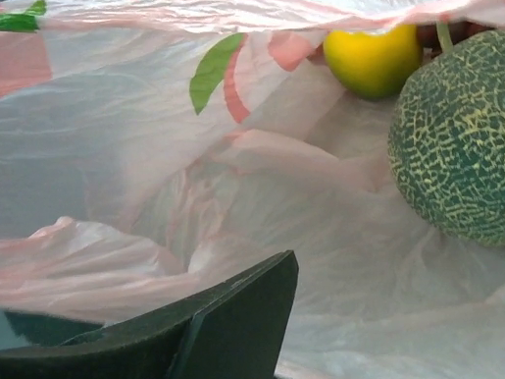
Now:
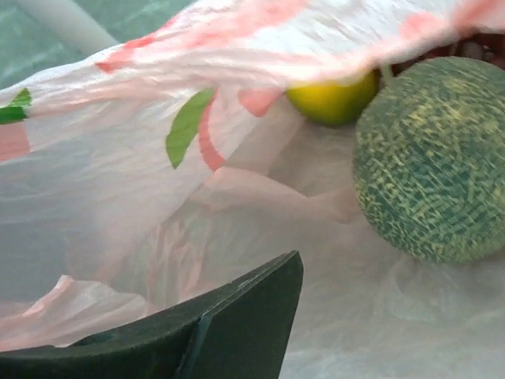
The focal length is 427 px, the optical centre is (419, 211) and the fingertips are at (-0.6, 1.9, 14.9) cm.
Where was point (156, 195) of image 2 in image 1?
[178, 140]
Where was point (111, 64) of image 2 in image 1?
out of view
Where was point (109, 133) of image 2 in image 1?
[133, 68]
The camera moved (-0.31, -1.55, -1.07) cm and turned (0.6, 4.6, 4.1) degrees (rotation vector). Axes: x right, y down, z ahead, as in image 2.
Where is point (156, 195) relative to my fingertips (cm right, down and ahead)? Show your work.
Match in image 1: (178, 140)
Lens distortion: small
With the camera's turn undone = (178, 140) rotated by (-0.6, -4.6, -4.1) degrees = (126, 161)
Shift in y = 161 − 195 = -34 px
Pixels from centre = 161 − 211 = -50 px
Depth = (focal length × move down − pixels from centre × move ahead) / shift = (427 × (-1.55) − (-50) × (-1.07)) / (-34) = (-661.85 − 53.5) / (-34) = -715.35 / (-34) = 21.0 cm
Right of the camera = (x − centre x) × depth / focal length = (156 − 419) × 21.0 / 427 = -12.9 cm
Down from the camera = (y − centre y) × depth / focal length = (195 − 211) × 21.0 / 427 = -0.8 cm
From the fingertips = (right, down, depth) − fingertips = (-12.9, -0.8, 21.0) − (-0.6, 1.9, 14.9) = (-12.3, -2.7, 6.1) cm
Between the fingers? no
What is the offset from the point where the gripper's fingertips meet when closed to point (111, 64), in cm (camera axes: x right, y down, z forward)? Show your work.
Match in image 1: out of view, so can't triangulate
Depth ≈ 13.7 cm
Right of the camera = (x − centre x) × depth / focal length = (111 − 419) × 13.7 / 427 = -9.9 cm
Down from the camera = (y − centre y) × depth / focal length = (64 − 211) × 13.7 / 427 = -4.7 cm
From the fingertips = (right, down, depth) − fingertips = (-9.9, -4.7, 13.7) − (-0.6, 1.9, 14.9) = (-9.3, -6.6, -1.2) cm
Between the fingers? no
